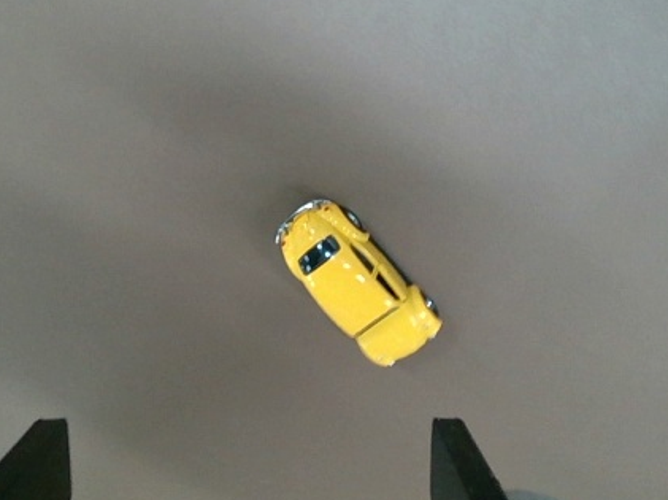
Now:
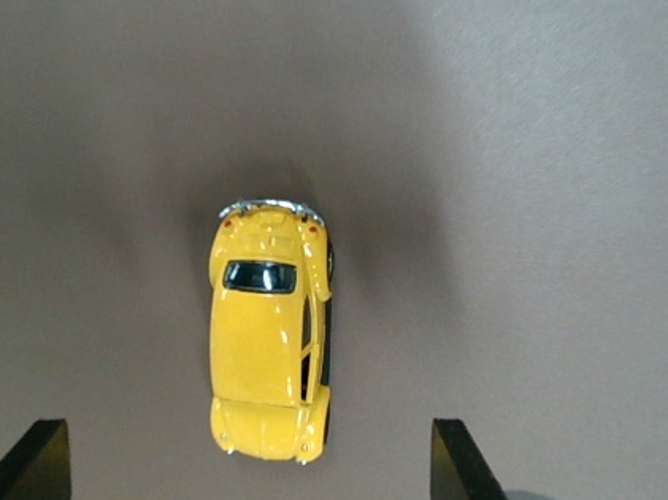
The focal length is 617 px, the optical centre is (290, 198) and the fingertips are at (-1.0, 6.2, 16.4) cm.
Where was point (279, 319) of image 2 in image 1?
[350, 270]
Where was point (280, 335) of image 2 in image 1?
[357, 278]
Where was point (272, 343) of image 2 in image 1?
[357, 285]
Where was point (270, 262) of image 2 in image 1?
[319, 242]
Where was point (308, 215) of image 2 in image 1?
[319, 203]
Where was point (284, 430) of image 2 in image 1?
[406, 325]
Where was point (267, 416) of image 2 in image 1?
[388, 325]
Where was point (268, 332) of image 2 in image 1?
[350, 281]
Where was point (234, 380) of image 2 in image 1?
[353, 319]
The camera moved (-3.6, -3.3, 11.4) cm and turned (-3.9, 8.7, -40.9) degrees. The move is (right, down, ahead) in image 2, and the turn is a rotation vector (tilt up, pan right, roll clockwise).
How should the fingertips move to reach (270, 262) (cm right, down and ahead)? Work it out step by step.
Match in image 1: (319, 242)
Lens distortion: small
Without the rotation = (319, 242) rotated by (3.9, -8.7, 40.9) degrees = (211, 180)
Disparity in y = 180 - 262 = -82 px
Pixels from centre = 180 - 198 = -18 px
Depth = (focal length * move down - pixels from centre * move ahead) / disparity = (617 * (-3.3) - (-18) * 11.4) / (-82) = (-2036.1 - (-205.2)) / (-82) = -1830.9 / (-82) = 22.3 cm
Right of the camera = (x - centre x) * depth / focal length = (270 - 290) * 22.3 / 617 = -0.7 cm
Down from the camera = (y - centre y) * depth / focal length = (262 - 198) * 22.3 / 617 = 2.3 cm
Offset = (right, down, depth) - fingertips = (-0.7, 2.3, 22.3) - (-1.0, 6.2, 16.4) = (0.3, -3.9, 5.9) cm
If I closed now, would that point be between the fingertips? no
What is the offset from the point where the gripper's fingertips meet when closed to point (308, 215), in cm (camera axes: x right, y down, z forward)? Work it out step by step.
Match in image 1: (319, 203)
Lens distortion: small
Without the rotation = (319, 203) rotated by (3.9, -8.7, 40.9) degrees = (237, 150)
Disparity in x = 237 - 308 = -71 px
Pixels from centre = 237 - 290 = -53 px
Depth = (focal length * move right - pixels from centre * move ahead) / disparity = (617 * (-3.6) - (-53) * 11.4) / (-71) = (-2221.2 - (-604.2)) / (-71) = -1617 / (-71) = 22.8 cm
Right of the camera = (x - centre x) * depth / focal length = (308 - 290) * 22.8 / 617 = 0.7 cm
Down from the camera = (y - centre y) * depth / focal length = (215 - 198) * 22.8 / 617 = 0.6 cm
Offset = (right, down, depth) - fingertips = (0.7, 0.6, 22.8) - (-1.0, 6.2, 16.4) = (1.7, -5.6, 6.4) cm
If I closed now, would that point be between the fingertips? no
